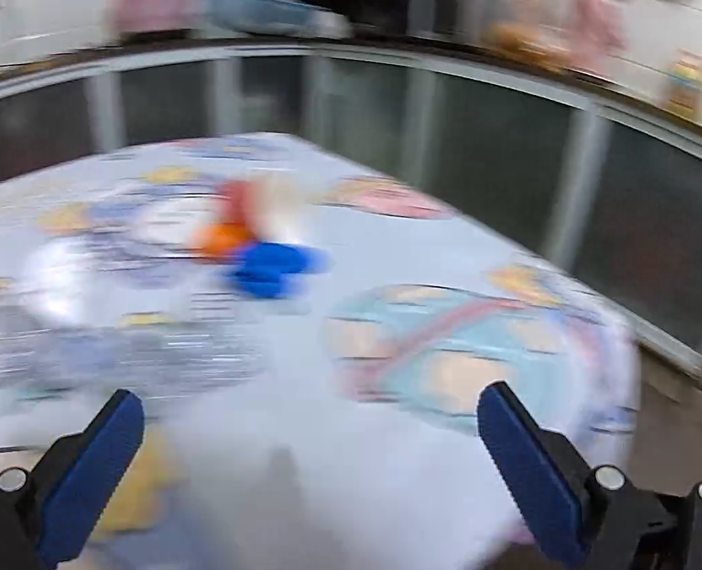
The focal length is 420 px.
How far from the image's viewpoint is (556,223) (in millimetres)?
1138

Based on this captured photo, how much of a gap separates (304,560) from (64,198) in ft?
1.731

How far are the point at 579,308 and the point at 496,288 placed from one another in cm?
9.4

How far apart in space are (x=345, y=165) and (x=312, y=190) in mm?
130

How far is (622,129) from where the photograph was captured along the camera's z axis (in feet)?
2.944

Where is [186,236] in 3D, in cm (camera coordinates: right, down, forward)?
(-16.9, -5.0, 40.7)

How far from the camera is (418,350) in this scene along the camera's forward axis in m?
0.296

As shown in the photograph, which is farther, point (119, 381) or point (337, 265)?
point (337, 265)

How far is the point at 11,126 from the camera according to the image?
91.4 centimetres

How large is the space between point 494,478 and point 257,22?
66.66 inches

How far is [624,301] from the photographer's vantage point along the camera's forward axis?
3.488ft

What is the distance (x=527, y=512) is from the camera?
8.1cm

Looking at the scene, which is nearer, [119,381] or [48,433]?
[48,433]

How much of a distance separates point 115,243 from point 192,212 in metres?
0.107

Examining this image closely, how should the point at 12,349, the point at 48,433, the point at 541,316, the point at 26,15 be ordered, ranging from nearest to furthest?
1. the point at 48,433
2. the point at 12,349
3. the point at 541,316
4. the point at 26,15

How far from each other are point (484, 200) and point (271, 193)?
107.6 cm

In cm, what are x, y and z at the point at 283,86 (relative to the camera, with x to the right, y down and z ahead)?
(-27.3, -83.7, 160.8)

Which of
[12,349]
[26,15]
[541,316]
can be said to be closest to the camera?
[12,349]

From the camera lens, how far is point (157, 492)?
17.8 cm

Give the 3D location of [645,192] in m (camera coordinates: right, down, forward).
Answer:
(0.816, -0.243, 0.917)

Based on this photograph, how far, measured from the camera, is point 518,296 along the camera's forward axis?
37.6cm

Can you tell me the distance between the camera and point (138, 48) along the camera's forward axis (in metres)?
1.087

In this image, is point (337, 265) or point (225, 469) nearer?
point (225, 469)
